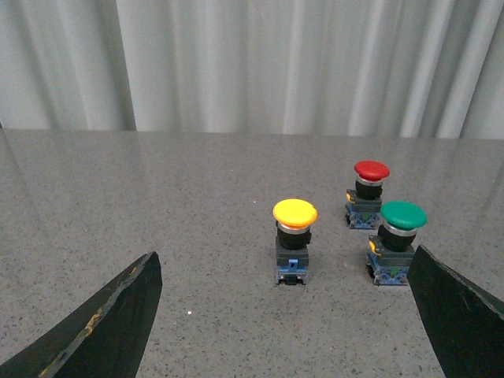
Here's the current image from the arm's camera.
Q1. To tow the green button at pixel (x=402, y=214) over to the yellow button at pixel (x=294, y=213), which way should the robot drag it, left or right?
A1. left

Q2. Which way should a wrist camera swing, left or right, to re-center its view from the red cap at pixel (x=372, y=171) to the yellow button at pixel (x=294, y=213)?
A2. left

